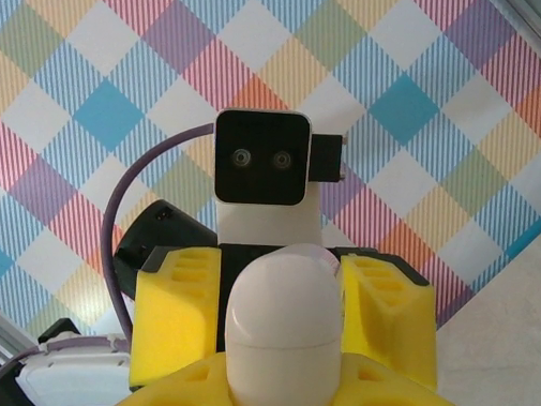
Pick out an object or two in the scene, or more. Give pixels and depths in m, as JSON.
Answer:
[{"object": "charging case", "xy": [282, 340], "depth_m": 0.068}]

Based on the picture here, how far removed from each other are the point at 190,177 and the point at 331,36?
328 mm

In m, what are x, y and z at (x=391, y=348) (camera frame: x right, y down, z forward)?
(0.031, 0.037, 0.106)

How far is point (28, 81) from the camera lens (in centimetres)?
70.9

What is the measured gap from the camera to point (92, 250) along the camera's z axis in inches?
28.93

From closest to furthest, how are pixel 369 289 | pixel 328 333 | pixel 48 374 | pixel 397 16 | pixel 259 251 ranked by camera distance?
1. pixel 328 333
2. pixel 369 289
3. pixel 259 251
4. pixel 48 374
5. pixel 397 16

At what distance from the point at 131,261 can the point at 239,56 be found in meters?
0.48

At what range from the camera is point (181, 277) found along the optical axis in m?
0.13

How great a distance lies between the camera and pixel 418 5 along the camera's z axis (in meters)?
0.69

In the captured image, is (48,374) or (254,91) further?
(254,91)

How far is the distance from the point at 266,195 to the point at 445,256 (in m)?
0.63

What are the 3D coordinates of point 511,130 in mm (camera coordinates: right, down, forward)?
(410, -124, 709)

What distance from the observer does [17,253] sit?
2.419ft

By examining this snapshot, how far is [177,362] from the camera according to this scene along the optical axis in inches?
4.20

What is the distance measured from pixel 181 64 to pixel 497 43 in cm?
52.2

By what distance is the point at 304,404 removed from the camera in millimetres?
67

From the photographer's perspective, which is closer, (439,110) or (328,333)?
(328,333)

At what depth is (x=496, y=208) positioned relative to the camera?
0.72 metres
